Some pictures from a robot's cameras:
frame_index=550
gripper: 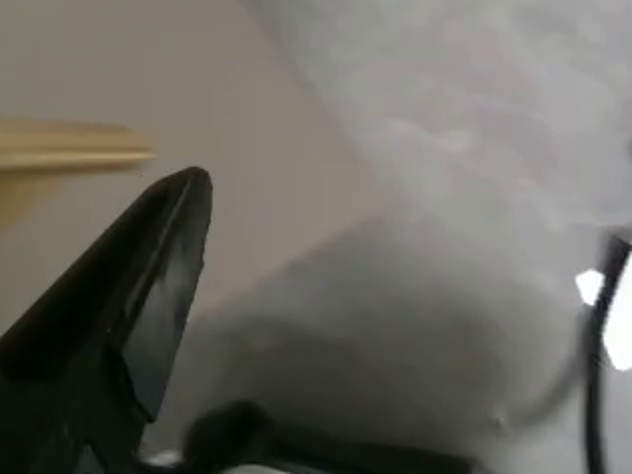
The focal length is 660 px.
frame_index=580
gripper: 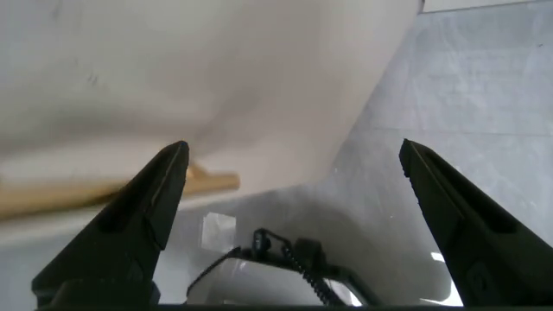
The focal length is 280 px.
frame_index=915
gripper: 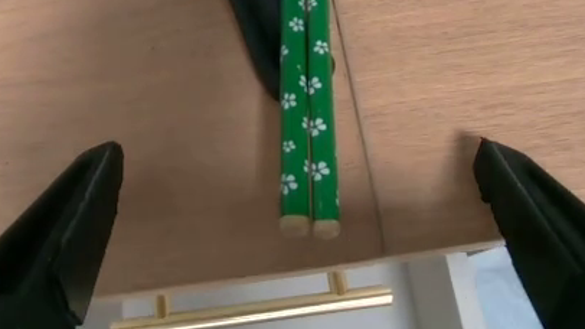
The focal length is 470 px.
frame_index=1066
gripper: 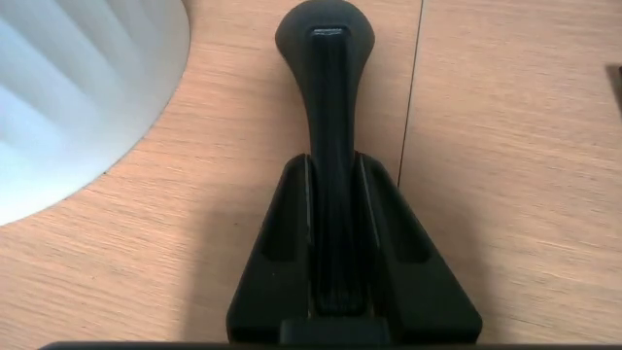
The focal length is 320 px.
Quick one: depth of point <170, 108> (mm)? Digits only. 162
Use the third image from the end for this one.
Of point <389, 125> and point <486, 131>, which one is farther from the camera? point <389, 125>
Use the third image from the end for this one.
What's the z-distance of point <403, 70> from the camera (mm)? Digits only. 686
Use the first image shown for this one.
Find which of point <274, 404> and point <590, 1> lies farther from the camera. point <274, 404>
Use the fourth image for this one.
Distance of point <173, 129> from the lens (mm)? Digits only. 158
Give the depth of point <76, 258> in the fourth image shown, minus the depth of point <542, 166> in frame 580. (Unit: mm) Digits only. -403
